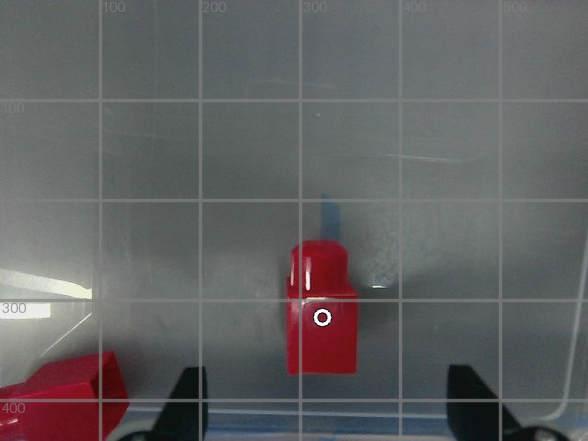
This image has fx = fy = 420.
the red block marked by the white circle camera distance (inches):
7
